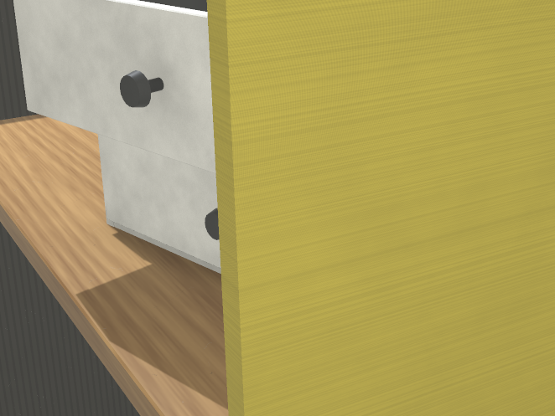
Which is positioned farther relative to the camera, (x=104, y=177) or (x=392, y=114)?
(x=104, y=177)

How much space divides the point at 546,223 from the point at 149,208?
1.453 ft

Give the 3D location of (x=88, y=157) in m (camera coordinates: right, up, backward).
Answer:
(-0.239, 0.064, -1.181)

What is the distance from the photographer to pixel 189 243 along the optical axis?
2.829 ft

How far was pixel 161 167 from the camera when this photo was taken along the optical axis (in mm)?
860

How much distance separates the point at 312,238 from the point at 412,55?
0.104 metres

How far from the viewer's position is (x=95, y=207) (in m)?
1.024

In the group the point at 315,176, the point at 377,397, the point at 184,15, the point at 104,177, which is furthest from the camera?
the point at 104,177

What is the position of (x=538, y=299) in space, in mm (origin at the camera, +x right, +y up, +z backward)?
(159, -56, -570)

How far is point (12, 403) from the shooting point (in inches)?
62.68

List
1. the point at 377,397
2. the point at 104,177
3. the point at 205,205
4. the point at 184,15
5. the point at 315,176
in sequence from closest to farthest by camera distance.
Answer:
the point at 315,176 < the point at 377,397 < the point at 184,15 < the point at 205,205 < the point at 104,177

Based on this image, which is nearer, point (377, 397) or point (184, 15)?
point (377, 397)

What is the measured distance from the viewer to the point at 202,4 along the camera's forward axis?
37.78 inches

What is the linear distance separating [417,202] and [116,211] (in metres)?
0.499

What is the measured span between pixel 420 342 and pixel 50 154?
77.6 cm

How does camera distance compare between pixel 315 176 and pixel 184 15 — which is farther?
pixel 184 15

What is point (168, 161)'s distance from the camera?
84.9cm

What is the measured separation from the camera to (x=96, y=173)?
1.125 meters

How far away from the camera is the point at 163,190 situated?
868 mm

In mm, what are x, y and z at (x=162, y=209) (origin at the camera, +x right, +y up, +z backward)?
(-109, -2, -879)

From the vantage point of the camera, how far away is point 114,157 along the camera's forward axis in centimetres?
91.2

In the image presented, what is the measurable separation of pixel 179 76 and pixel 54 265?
0.291 m

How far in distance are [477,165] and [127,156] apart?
1.519 ft
